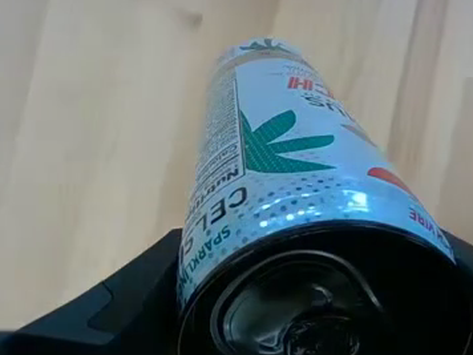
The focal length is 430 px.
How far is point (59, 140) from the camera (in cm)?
27.2
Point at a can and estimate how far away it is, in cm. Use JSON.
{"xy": [323, 302], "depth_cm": 7.5}
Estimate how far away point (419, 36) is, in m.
0.305
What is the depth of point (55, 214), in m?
0.272
